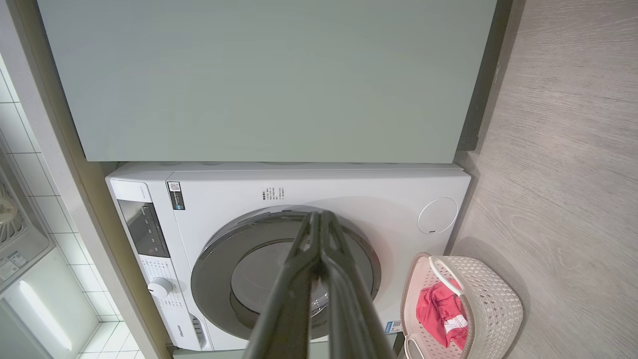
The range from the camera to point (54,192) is 829 millimeters.
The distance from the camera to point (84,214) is 528 millimeters.
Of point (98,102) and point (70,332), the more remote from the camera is point (70,332).
